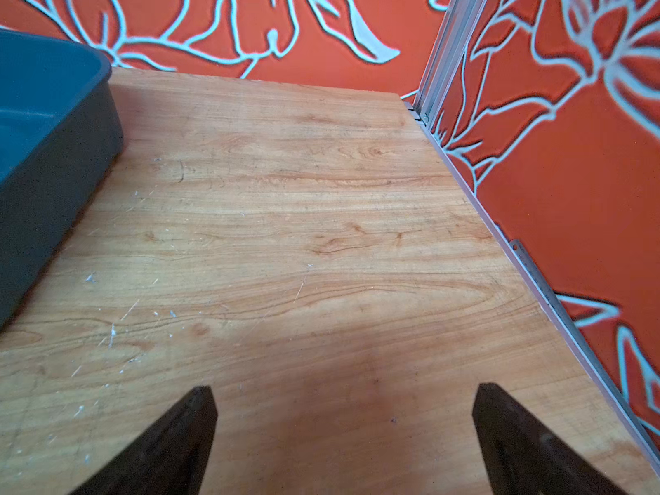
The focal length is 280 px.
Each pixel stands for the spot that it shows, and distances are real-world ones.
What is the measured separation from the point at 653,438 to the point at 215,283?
354 millimetres

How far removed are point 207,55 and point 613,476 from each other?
0.545 m

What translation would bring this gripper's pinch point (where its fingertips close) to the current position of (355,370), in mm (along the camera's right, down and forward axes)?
(11, 23, 80)

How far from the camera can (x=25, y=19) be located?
330mm

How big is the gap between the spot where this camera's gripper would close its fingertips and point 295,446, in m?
0.075

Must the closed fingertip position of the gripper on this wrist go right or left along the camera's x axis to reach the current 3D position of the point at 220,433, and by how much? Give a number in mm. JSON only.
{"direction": "left", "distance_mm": 62}

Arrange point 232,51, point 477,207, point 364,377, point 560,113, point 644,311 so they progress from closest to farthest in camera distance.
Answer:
point 364,377 < point 644,311 < point 560,113 < point 477,207 < point 232,51

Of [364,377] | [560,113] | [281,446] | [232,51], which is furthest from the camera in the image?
[232,51]

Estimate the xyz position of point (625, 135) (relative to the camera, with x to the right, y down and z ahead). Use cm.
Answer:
(24.4, -8.6, 21.4)

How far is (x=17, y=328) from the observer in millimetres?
164

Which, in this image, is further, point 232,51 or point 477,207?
point 232,51

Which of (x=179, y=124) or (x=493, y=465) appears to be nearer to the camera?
(x=493, y=465)

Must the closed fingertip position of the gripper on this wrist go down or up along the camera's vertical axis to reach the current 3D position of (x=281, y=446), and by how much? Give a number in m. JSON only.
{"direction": "down", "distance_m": 0.047}

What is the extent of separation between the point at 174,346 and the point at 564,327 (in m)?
0.337

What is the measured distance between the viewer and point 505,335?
0.208 m

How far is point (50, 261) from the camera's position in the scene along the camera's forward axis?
18.9 centimetres

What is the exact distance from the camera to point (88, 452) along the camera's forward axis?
0.449 ft

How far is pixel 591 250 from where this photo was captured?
0.243m

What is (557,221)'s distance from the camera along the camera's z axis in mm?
272

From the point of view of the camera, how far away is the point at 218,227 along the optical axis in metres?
0.227

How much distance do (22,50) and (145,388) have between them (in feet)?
0.914

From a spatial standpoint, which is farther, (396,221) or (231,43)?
(231,43)

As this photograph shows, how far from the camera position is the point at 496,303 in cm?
22.5

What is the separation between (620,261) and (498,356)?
0.142 m

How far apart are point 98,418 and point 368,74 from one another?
1.590ft

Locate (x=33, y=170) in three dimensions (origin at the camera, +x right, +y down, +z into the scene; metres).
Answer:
(-0.162, -0.040, 0.159)

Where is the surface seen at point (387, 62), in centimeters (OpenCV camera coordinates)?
(9.2, -27.7, 43.4)
